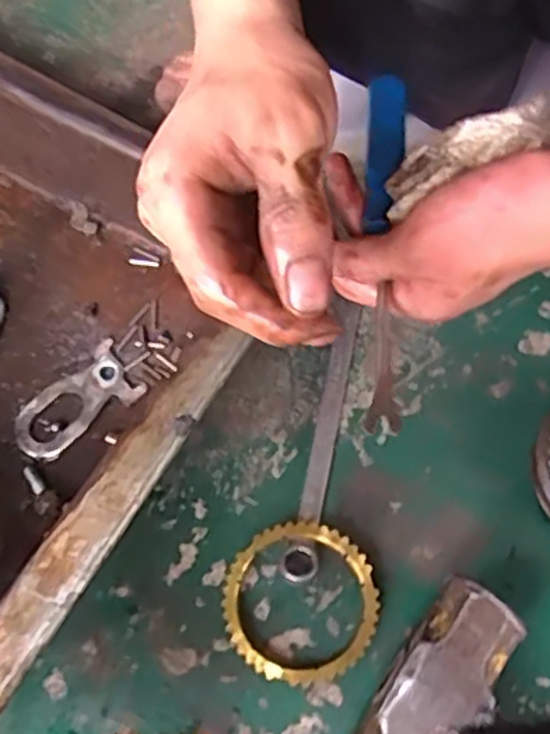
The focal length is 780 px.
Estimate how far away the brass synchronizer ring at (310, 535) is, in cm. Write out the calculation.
Edge pixels: (303, 519), (303, 686)
Physical span ≈ 8.5 cm
Apparent span = 686 - 519 = 167 px
Distance = focal length · physical span / apparent span = 780 · 8.5 / 167 = 39.7 cm
